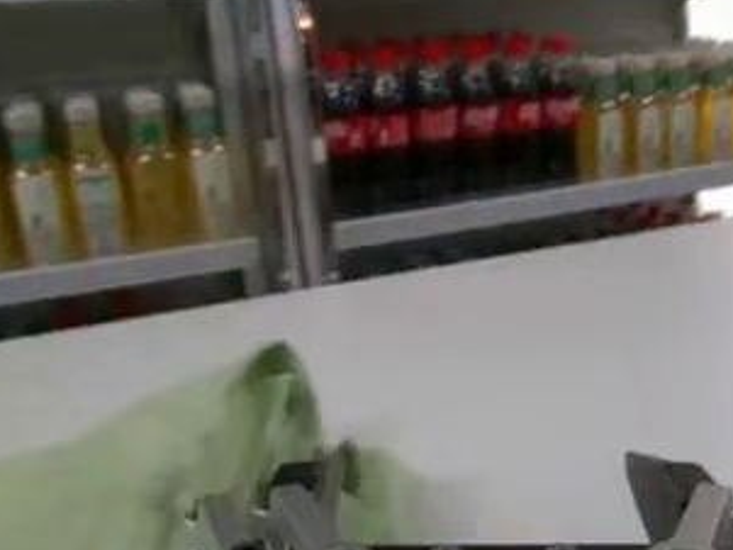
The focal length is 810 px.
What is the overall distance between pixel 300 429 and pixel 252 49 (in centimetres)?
73.4

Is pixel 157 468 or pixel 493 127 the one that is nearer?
pixel 157 468

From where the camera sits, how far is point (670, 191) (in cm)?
129.2

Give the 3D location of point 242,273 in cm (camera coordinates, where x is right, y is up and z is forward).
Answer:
(-19.6, 0.2, 131.9)

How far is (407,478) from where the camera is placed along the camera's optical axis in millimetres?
333

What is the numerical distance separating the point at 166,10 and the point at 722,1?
1096 millimetres

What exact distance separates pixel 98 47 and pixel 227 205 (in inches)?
17.38

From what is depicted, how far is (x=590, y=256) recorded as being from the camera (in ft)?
2.018

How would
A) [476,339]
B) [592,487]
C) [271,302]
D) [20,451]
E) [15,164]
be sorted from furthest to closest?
[15,164] > [271,302] > [476,339] > [20,451] > [592,487]

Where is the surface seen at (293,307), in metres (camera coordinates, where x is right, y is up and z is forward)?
(-0.048, -0.022, 0.556)

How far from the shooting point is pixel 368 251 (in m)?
1.403

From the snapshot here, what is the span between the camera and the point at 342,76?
1.120 meters

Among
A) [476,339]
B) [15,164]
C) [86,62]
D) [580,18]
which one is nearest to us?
[476,339]

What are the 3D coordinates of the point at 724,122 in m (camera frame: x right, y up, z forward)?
(0.611, 0.259, 1.317)

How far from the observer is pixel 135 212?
108.5cm

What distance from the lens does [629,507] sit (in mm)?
298

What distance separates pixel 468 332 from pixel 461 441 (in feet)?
0.442

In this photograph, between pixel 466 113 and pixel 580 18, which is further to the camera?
pixel 580 18

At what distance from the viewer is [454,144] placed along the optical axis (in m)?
1.192

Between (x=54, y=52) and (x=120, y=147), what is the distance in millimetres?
339

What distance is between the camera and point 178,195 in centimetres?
109.5

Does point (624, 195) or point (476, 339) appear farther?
point (624, 195)

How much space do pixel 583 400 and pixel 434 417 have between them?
0.241ft
